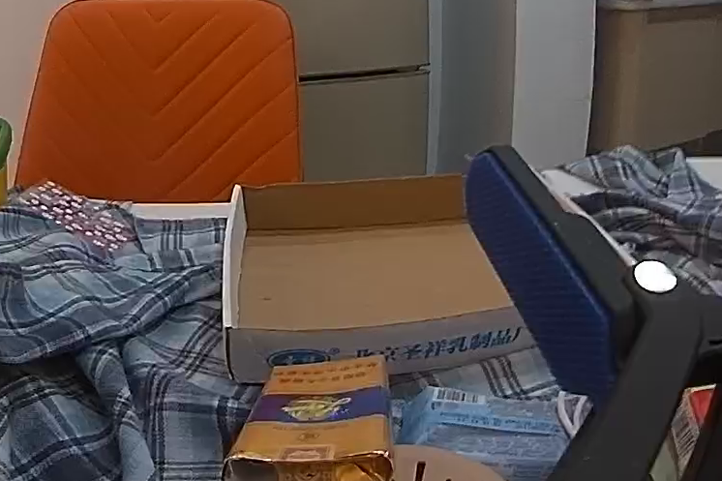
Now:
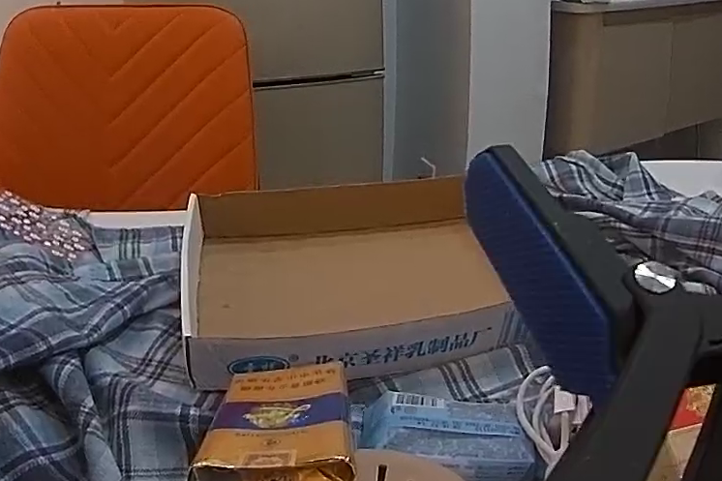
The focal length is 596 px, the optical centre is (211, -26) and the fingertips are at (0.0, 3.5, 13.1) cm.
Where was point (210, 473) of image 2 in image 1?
[246, 466]
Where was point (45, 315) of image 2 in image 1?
[84, 304]
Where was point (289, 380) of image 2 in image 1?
[329, 374]
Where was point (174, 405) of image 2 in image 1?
[212, 397]
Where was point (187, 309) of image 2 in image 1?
[228, 301]
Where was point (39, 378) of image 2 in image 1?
[75, 368]
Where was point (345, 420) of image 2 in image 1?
[385, 414]
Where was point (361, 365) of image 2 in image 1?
[402, 360]
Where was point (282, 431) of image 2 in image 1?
[320, 424]
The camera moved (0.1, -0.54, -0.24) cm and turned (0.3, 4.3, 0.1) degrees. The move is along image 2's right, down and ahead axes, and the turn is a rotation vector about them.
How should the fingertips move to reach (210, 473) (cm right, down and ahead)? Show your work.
Same point in image 1: (246, 466)
Lens distortion: too large to triangulate
Estimated depth ≈ 15.1 cm
Right of the camera ≈ 0.0 cm
Down from the camera ≈ 17.1 cm
Offset = (right, down, depth) − fingertips = (0.0, 17.1, 15.1) − (0.0, 3.5, 13.1) = (0.0, 13.6, 2.0) cm
Would the fingertips close on that exact spot? no
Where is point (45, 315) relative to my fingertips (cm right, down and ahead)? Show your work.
Same point in image 1: (84, 304)
Lens distortion: too large to triangulate
Estimated depth ≈ 28.2 cm
Right of the camera ≈ -9.1 cm
Down from the camera ≈ 18.9 cm
Offset = (right, down, depth) − fingertips = (-9.1, 18.9, 28.2) − (0.0, 3.5, 13.1) = (-9.1, 15.4, 15.1) cm
Would the fingertips close on that exact spot? no
